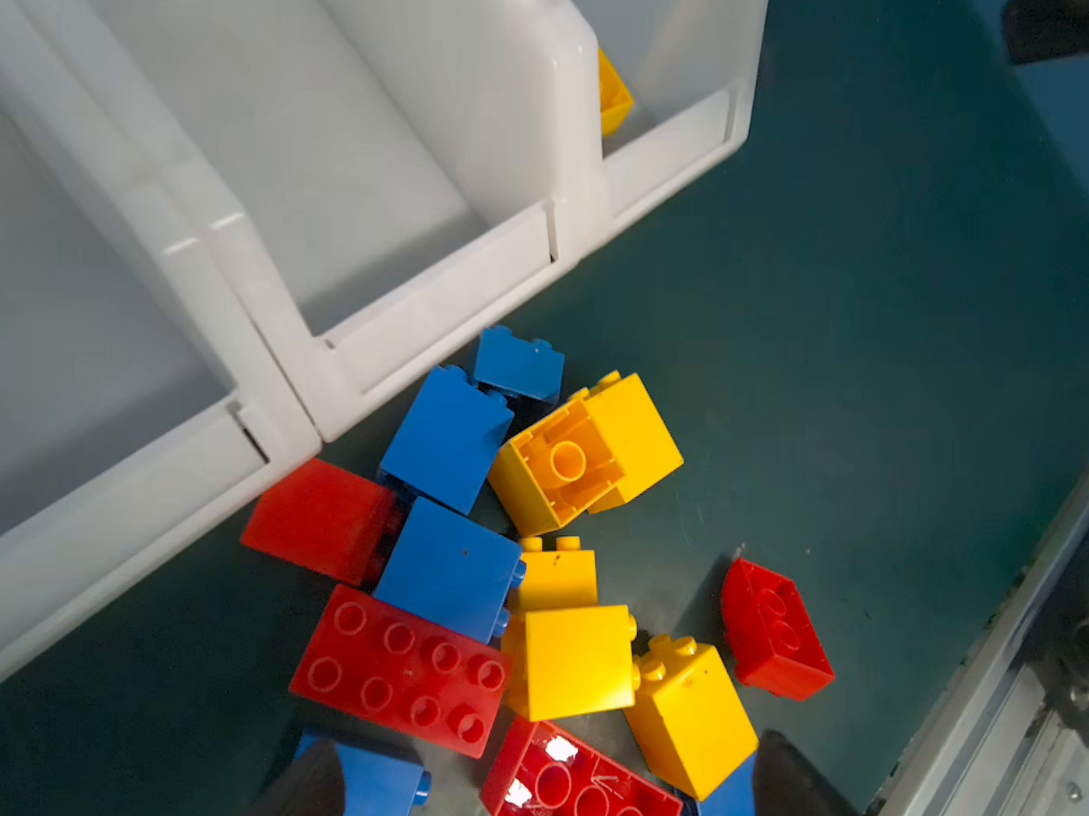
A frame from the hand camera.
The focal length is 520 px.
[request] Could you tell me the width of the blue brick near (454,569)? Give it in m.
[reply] About 0.038m.
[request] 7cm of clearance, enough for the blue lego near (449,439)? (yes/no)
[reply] Yes.
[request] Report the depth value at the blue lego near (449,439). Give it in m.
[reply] About 0.173m.
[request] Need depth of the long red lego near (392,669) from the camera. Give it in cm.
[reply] About 16.0cm.
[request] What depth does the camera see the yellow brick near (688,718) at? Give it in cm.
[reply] About 18.5cm.
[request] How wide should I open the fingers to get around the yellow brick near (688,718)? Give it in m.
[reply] About 0.041m.
